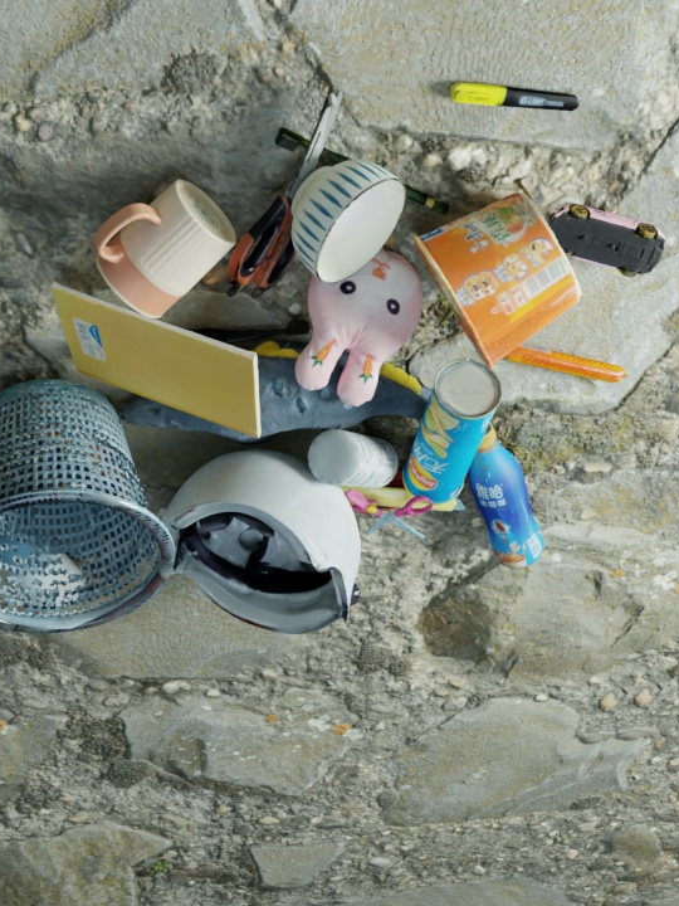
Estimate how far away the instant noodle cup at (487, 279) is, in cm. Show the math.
Edges: (467, 214), (535, 333)
Real span across the view ≈ 13.3 cm
Apparent span = sqrt((535 - 467)^2 + (333 - 214)^2) = 137 px
Focal length ≈ 1150 px
Distance = focal length * real span / apparent span = 1150 * 13.3 / 137 = 111.6 cm
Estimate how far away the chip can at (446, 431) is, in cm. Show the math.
Edges: (478, 362), (430, 499)
Real span across the view ≈ 15.5 cm
Apparent span = sqrt((478 - 430)^2 + (499 - 362)^2) = 145 px
Distance = focal length * real span / apparent span = 1150 * 15.5 / 145 = 122.9 cm
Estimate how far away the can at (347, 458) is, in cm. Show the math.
Edges: (307, 450), (397, 470)
Real span across the view ≈ 10.0 cm
Apparent span = sqrt((397 - 307)^2 + (470 - 450)^2) = 92 px
Distance = focal length * real span / apparent span = 1150 * 10.0 / 92 = 125.0 cm
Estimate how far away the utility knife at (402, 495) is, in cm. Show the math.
Edges: (345, 488), (459, 501)
Real span across the view ≈ 13.2 cm
Apparent span = sqrt((459 - 345)^2 + (501 - 488)^2) = 115 px
Distance = focal length * real span / apparent span = 1150 * 13.2 / 115 = 132.0 cm
